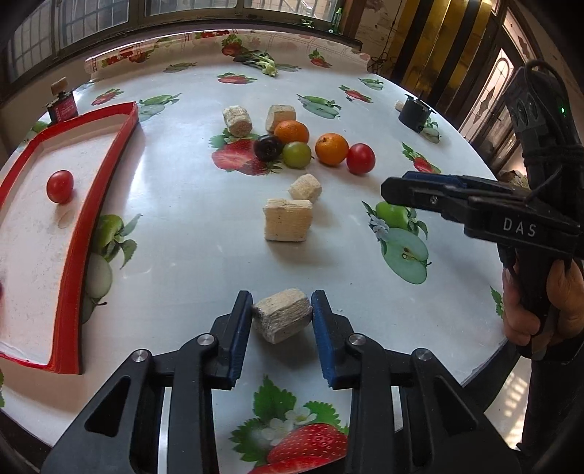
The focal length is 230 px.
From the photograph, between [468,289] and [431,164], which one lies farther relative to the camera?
[431,164]

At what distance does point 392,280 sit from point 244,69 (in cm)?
50.7

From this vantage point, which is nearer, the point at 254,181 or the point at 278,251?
the point at 278,251

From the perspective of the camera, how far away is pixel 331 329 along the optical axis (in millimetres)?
89

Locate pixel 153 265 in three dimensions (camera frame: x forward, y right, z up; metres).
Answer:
(0.135, -0.086, -0.018)

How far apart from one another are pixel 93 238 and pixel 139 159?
98mm

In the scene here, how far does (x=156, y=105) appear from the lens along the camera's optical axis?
25.6 cm

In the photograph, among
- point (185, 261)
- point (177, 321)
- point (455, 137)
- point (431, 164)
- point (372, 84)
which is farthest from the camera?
point (372, 84)

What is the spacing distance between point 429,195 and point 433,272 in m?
0.093

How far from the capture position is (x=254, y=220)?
0.170 metres

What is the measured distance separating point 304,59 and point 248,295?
2.323 feet

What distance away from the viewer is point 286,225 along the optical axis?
0.481 ft

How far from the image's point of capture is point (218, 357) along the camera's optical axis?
74mm

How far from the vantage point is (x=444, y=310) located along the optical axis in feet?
0.505

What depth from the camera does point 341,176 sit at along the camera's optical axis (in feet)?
0.721

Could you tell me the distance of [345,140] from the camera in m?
0.211

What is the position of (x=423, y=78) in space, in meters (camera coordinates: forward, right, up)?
(0.912, 0.891, 1.004)
